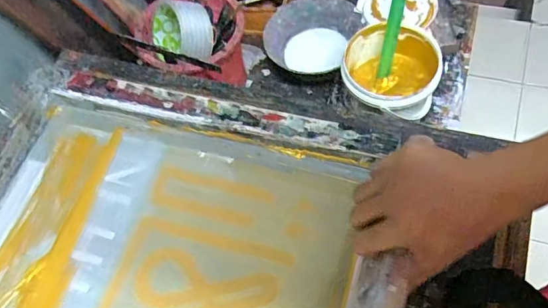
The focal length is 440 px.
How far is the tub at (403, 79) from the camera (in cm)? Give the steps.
Edge pixels: (340, 70), (442, 70)
Actual size ≈ 13.7 cm
Apparent size = 442 - 340 = 102 px
Depth = focal length * actual size / apparent size = 440 * 13.7 / 102 = 59.1 cm
